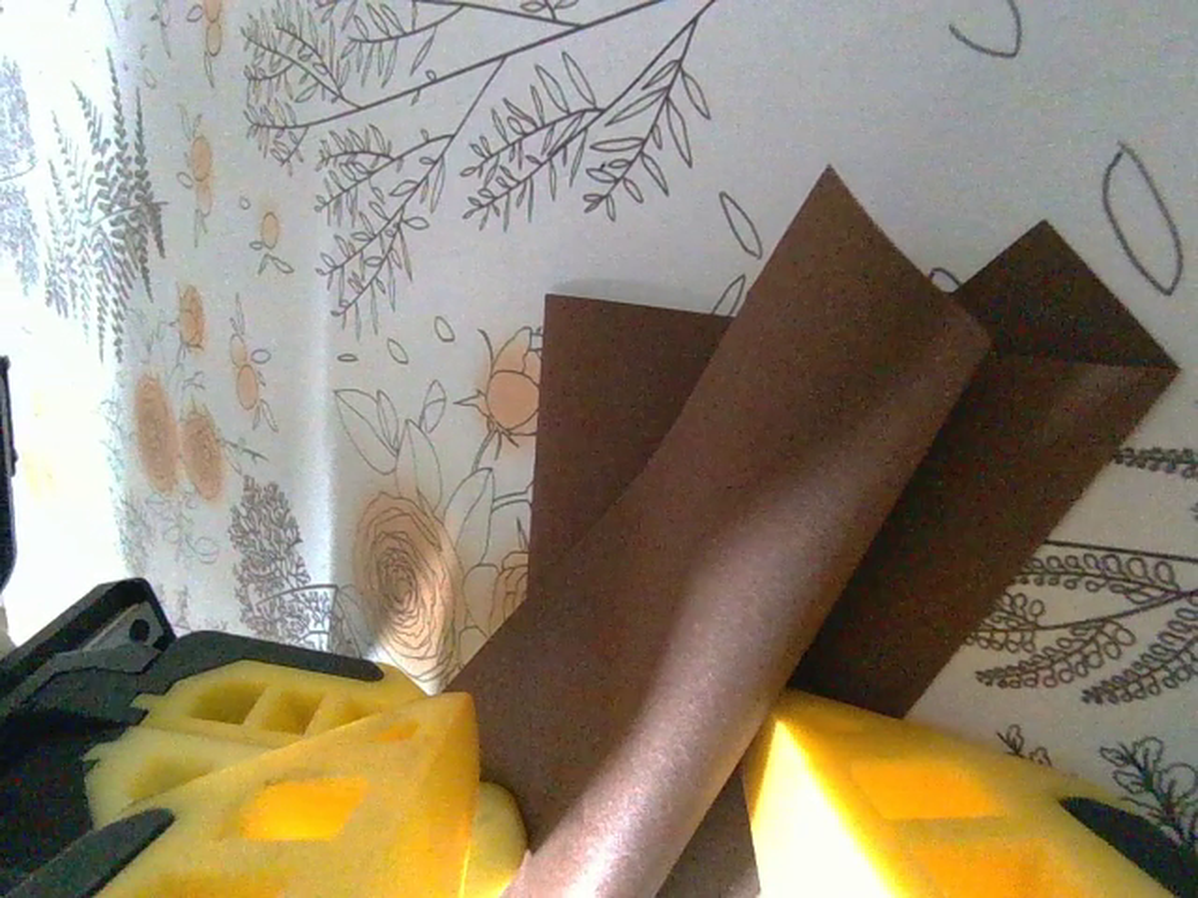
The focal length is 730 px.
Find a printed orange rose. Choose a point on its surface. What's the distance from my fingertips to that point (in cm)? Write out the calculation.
Where the fingertips would meet: at (613, 726), depth: about 9.3 cm
Printed orange rose: at (156, 425), depth: about 24.0 cm
Forward = object depth - fingertip depth = 24.0 - 9.3 = 14.7 cm
Right of the fingertips: about -15.0 cm
Down from the fingertips: about -4.3 cm
Distance = sqrt(forward^2 + right^2 + down^2) = sqrt(14.7^2 + (-15.0)^2 + (-4.3)^2) = 21.4 cm
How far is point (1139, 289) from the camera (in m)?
0.062
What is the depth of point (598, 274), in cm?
10.3
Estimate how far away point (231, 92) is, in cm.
17.3
